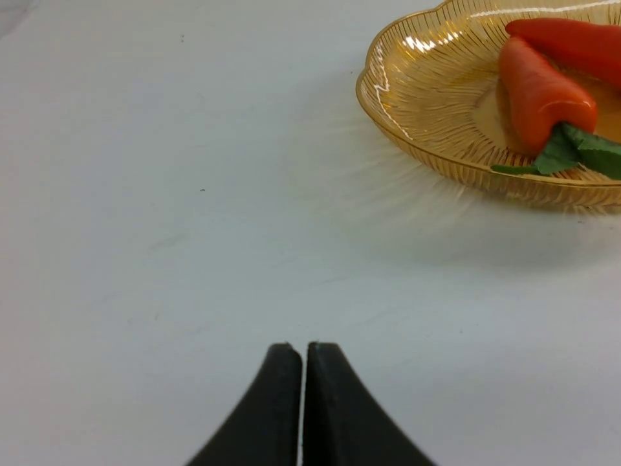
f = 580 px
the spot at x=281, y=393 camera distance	0.092 m
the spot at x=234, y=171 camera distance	0.386 m
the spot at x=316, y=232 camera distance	0.330 m
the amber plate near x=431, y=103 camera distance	0.400 m
